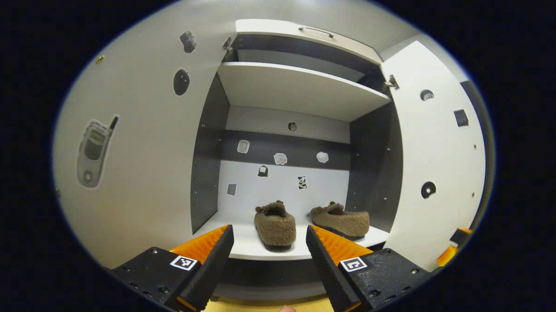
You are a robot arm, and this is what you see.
- How far would I have to move to get from point <351, 206> to point <330, 183> in a straight line?
1: 1.9 cm
2: 13.3 cm
3: 7.0 cm
4: 3.7 cm
- 2: 13.3 cm
- How far would I have to move to get from point <302, 231> to point <314, 224> in a straight line?
1: 7.4 cm
2: 12.8 cm
- 1: 7.4 cm
- How far would I have to move to get from point <376, 76> to point <224, 201> in a straight line?
1: 156.0 cm
2: 71.1 cm
- 2: 71.1 cm
- Depth comparison between point <302, 231> and point <224, 201>: which is farther?
1: point <302, 231>
2: point <224, 201>
- 2: point <224, 201>
